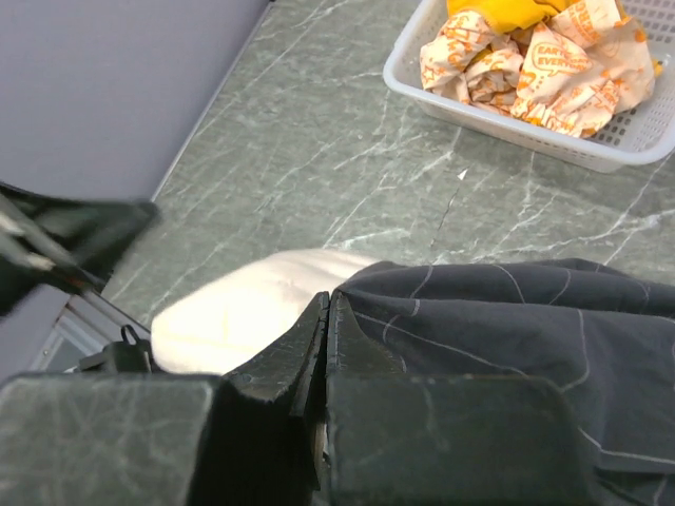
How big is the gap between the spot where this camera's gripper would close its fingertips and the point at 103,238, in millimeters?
263

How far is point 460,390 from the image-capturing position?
0.033 m

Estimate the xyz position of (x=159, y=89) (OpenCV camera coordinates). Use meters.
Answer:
(-0.339, -0.294, 0.749)

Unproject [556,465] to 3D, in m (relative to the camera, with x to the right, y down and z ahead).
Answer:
(0.015, 0.015, 0.029)

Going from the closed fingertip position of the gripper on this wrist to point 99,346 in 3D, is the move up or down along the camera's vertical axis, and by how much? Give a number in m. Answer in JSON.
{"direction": "down", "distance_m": 0.144}

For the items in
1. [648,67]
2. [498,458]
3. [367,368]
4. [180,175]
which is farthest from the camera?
[180,175]

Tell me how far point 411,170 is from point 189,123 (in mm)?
482

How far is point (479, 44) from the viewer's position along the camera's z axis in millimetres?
495

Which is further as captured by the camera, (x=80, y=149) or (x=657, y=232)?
(x=80, y=149)

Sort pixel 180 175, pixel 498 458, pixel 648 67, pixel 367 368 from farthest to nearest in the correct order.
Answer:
pixel 180 175 > pixel 648 67 > pixel 367 368 > pixel 498 458

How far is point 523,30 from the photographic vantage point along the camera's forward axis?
1.641ft

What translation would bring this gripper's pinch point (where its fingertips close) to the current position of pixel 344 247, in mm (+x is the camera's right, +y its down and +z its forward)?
(3, -23, 462)

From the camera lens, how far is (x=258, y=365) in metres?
0.083

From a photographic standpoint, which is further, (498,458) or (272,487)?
(272,487)

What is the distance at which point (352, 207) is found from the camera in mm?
628

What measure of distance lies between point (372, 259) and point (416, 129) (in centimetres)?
21.9

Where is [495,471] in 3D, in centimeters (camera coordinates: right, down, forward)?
(1.1, 1.6, 2.9)

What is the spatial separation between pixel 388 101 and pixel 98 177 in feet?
1.681

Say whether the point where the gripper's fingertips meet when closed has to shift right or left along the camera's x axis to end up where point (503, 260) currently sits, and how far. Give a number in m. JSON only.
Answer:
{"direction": "right", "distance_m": 0.208}

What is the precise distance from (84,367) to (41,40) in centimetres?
45.9

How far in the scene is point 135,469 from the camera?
0.029 metres

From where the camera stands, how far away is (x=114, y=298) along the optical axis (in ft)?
2.382

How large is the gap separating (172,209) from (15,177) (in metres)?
0.228

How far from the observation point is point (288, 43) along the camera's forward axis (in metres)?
0.784

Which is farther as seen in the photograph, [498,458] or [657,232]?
[657,232]

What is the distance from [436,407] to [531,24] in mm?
575

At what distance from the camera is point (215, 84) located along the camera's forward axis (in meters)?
0.848
